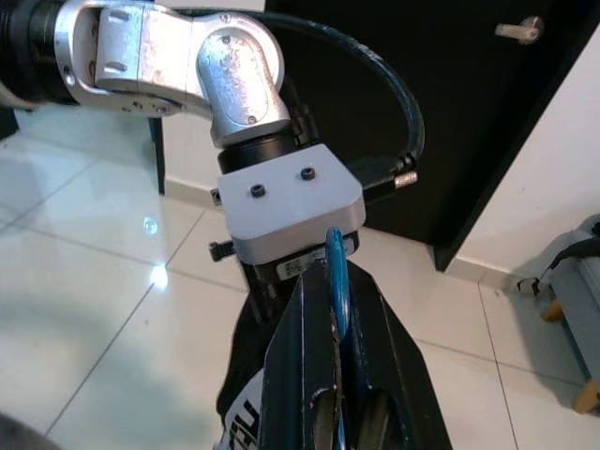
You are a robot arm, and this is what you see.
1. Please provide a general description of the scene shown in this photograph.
The photograph shows a metallic robotic arm with a gripper in an indoor space. The floor is covered with glossy, light-coloured tiles, and a dark door stands in the background between white walls. Part of a grey piece of furniture with wooden legs is visible at the right.
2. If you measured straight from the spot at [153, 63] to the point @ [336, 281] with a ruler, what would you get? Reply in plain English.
Measured point to point, the spot at [153, 63] and the point @ [336, 281] are 19.5 centimetres apart.
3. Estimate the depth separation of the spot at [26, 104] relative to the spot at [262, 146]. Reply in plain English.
From the viewpoint, the spot at [26, 104] is farther than the spot at [262, 146] by approximately 3.7 centimetres.
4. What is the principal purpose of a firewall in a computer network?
Filtering network traffic
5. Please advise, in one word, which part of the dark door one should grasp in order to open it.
Handle
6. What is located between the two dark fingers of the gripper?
A slender, glossy blue object is between the two dark fingers.
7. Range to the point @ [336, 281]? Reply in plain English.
From the viewpoint of this photo, the point @ [336, 281] is 8.1 centimetres away.
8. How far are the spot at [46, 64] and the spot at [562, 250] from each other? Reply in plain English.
The distance of the spot at [46, 64] from the spot at [562, 250] is about 124.9 centimetres.
